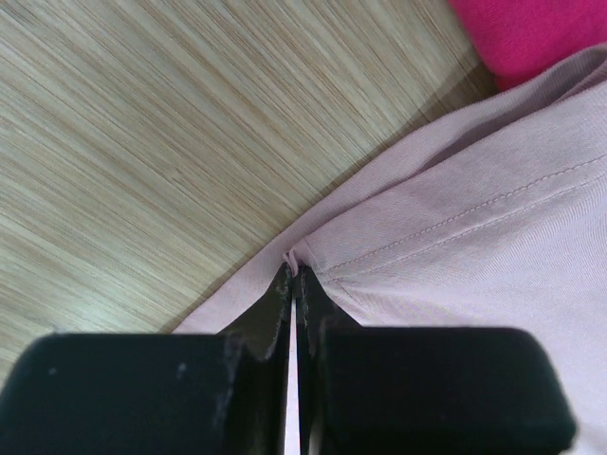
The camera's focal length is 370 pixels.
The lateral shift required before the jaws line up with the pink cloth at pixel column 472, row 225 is 6.5 centimetres right.
